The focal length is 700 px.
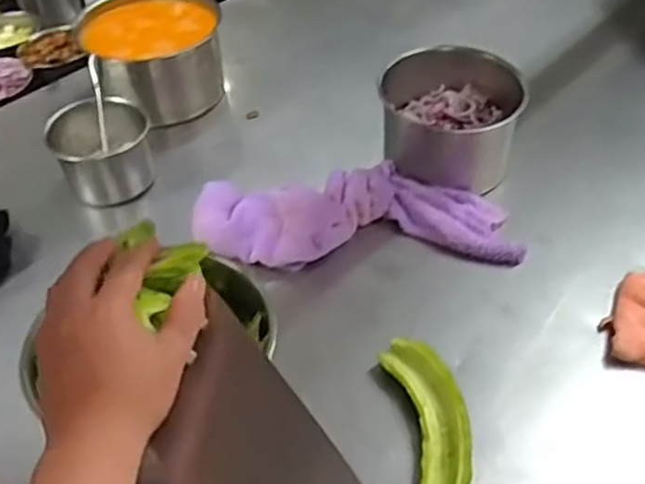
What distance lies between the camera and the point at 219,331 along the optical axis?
18.21 inches

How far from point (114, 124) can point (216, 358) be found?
52.4cm

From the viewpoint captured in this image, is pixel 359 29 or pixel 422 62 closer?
pixel 422 62

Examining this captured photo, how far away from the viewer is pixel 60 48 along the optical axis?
3.719ft

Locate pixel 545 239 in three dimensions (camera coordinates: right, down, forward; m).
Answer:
(0.257, -0.003, 0.794)

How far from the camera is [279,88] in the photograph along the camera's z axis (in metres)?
1.338

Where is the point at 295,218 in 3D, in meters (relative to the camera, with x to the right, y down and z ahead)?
(-0.029, -0.026, 0.774)

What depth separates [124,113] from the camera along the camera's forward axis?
2.899 ft

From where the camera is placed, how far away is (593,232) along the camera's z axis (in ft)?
2.608

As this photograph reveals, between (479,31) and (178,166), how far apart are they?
0.630 meters

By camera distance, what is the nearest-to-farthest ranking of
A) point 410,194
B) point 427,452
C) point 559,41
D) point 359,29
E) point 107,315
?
point 107,315
point 427,452
point 410,194
point 559,41
point 359,29

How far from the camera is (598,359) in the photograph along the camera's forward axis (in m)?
0.680

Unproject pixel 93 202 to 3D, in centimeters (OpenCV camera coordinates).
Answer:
(-28.2, -5.0, 88.0)

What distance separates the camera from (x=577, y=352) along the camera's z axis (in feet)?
2.256

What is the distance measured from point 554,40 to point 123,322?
3.355 ft

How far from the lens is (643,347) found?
0.665m

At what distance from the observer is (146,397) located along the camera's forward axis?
42.3 centimetres

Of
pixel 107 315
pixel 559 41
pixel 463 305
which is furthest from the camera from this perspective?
pixel 559 41

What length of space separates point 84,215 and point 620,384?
2.108 ft

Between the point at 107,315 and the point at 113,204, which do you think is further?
the point at 113,204

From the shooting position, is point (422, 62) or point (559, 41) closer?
point (422, 62)

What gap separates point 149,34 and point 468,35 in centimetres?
61.2

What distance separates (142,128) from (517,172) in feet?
1.506
